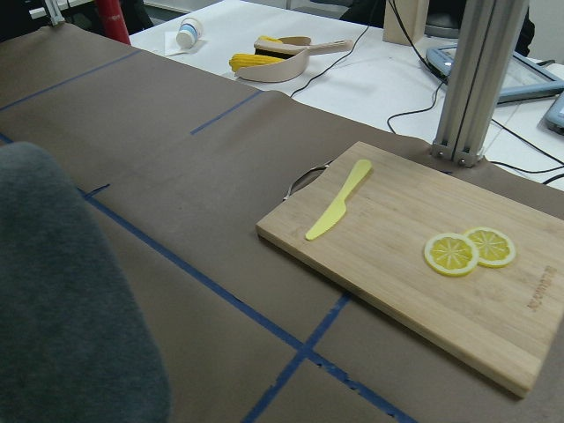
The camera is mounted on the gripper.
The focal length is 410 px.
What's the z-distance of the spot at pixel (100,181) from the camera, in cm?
62.8 centimeters.
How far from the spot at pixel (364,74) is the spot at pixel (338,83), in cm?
8.2 centimeters.
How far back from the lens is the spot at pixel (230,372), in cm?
39.3 centimeters.
